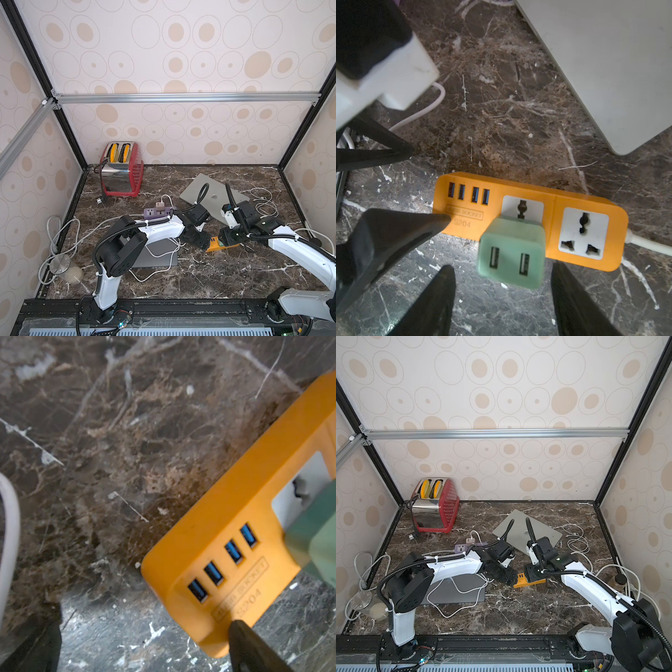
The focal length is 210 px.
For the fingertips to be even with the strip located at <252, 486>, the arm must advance 2.7 cm.
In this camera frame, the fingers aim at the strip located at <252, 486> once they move up.
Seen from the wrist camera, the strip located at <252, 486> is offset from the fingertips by 4.9 cm right.
